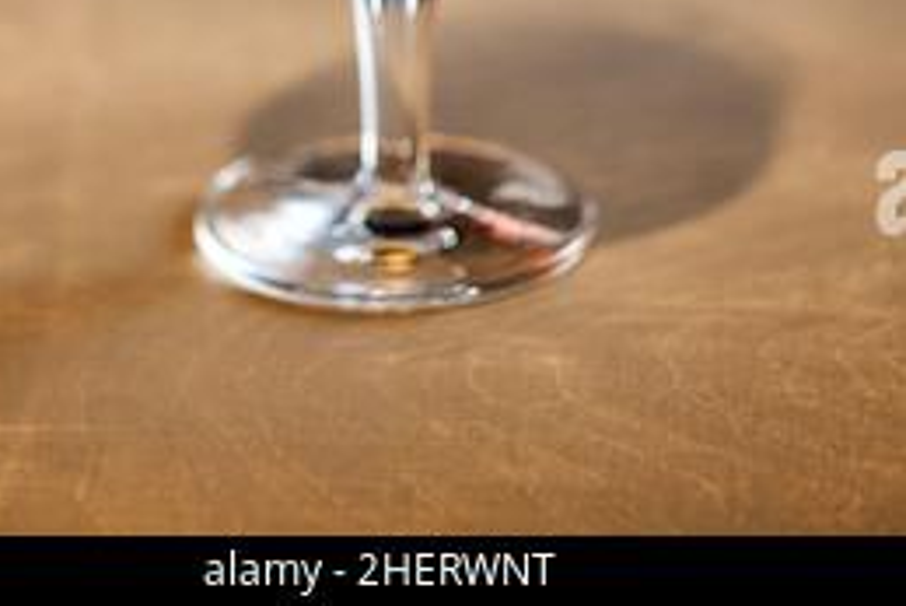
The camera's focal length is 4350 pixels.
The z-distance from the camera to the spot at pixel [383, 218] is 78 cm.
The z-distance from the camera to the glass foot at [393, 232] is 78 cm.
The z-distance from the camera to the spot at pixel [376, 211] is 78 cm.
